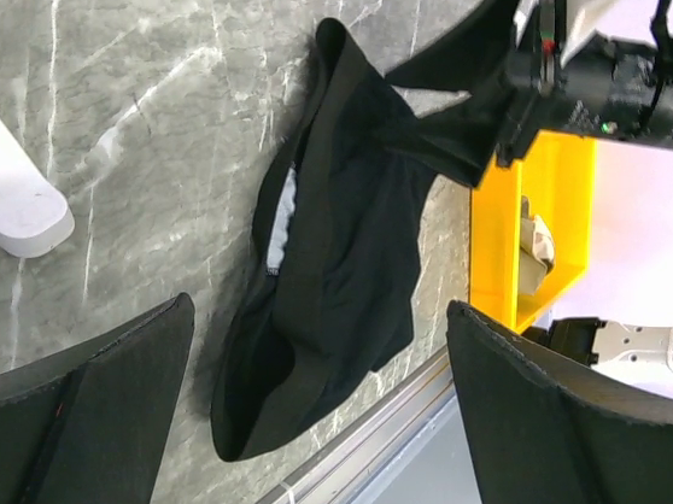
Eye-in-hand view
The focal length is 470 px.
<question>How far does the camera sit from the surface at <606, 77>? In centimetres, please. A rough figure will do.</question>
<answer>Roughly 26 centimetres.</answer>
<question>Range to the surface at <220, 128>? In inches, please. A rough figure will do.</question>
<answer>Looks like 11 inches.</answer>
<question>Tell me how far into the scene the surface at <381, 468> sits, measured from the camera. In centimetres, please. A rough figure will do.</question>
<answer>Roughly 47 centimetres.</answer>
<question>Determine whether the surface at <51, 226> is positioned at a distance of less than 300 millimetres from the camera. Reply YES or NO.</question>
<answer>YES</answer>
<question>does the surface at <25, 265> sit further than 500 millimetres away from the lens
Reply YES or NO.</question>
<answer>NO</answer>
